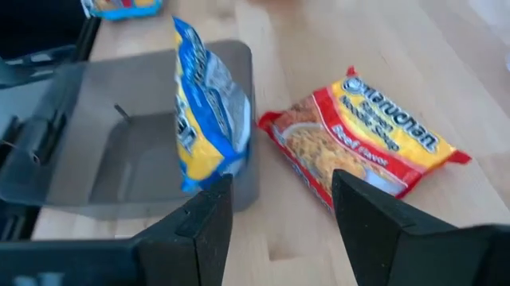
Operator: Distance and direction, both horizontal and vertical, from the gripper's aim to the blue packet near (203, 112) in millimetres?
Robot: left 41 mm, then up 18 mm
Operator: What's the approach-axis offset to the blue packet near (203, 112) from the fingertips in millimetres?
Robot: approximately 58 mm
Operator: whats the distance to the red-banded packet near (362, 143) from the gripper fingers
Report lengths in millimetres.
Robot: approximately 133 mm
